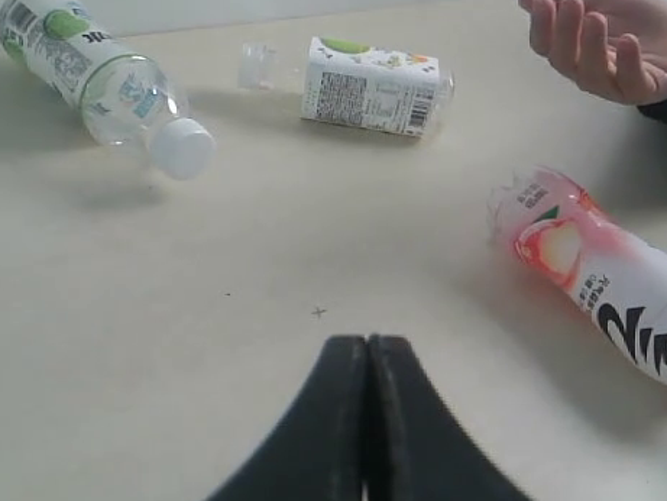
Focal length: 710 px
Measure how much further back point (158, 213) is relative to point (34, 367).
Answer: It's 10.5cm farther away.
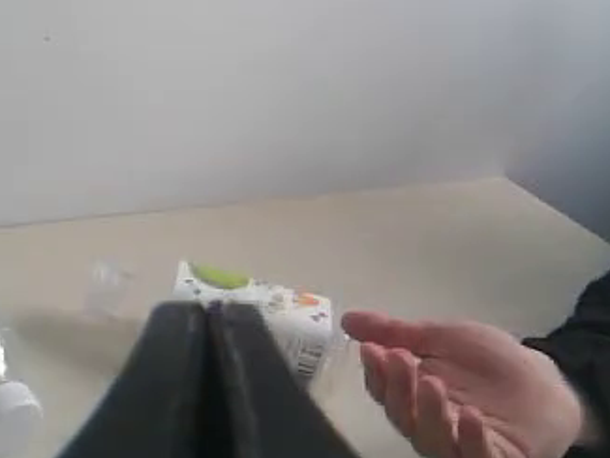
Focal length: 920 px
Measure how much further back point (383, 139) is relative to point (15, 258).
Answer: It's 26.0cm farther away.
